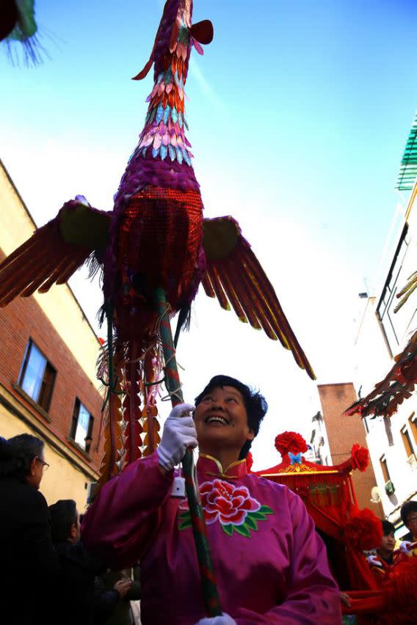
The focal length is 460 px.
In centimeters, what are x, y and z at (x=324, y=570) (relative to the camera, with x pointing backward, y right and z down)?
(-154, 39, 87)

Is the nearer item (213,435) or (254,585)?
(254,585)

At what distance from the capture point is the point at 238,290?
108 inches

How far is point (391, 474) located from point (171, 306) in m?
17.9

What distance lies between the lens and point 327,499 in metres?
5.83

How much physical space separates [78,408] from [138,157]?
11.4 m

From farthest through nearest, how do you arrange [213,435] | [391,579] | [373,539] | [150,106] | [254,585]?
[373,539] > [391,579] > [150,106] > [213,435] > [254,585]

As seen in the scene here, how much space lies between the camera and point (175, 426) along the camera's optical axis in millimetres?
1534

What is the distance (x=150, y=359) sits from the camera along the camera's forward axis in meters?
2.24

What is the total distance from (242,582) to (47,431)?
944cm

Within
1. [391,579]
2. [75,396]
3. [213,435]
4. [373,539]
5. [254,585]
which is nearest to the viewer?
[254,585]

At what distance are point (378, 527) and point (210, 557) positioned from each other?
3906 mm

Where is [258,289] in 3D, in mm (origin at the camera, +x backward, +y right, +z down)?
(-2693, 292, -136)

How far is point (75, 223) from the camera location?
236 cm

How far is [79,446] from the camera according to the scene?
1183 cm

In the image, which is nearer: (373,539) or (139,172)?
(139,172)

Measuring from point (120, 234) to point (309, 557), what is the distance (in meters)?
1.43

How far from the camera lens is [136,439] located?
2131 millimetres

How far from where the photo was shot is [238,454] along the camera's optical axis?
2029 mm

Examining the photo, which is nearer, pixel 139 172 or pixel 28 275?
pixel 139 172

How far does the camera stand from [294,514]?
1.76m

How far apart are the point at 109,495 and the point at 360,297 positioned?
21.6 m

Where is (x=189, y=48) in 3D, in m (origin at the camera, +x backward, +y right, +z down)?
(-2.36, -0.10, -1.36)
